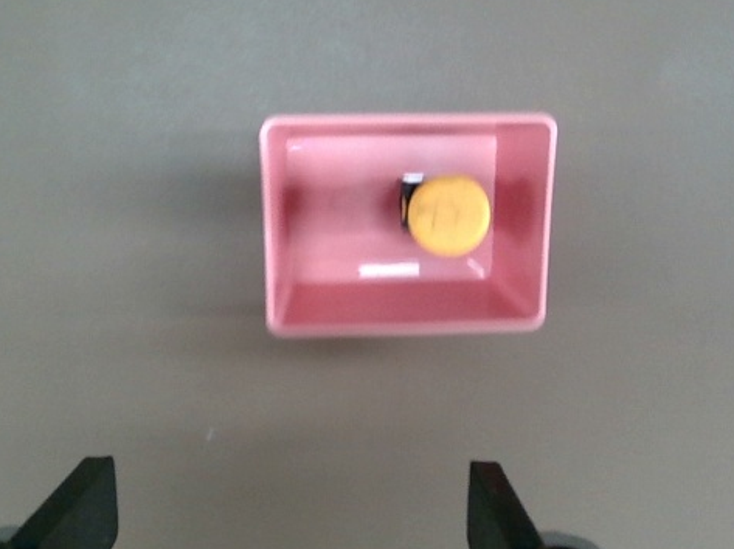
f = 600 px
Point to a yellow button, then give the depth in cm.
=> x=446, y=217, 28.9 centimetres
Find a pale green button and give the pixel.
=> No pale green button visible
